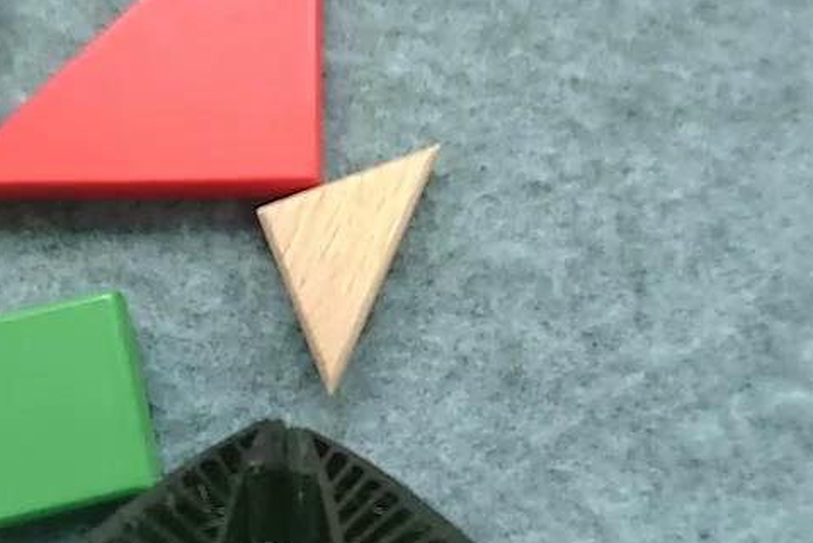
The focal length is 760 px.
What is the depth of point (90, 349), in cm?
12.9
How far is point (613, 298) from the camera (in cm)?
14.1
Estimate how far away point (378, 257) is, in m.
0.13
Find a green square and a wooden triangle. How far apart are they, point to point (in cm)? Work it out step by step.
Green square: pixel (33, 407), depth ≈ 12.8 cm
Wooden triangle: pixel (346, 245), depth ≈ 13.1 cm
Gap across the image ≈ 5.9 cm
Depth gap = 13.1 - 12.8 = 0.3 cm
Straight-line distance = sqrt(gap across the image^2 + depth gap^2) = sqrt(5.9^2 + 0.3^2) = 5.9 cm
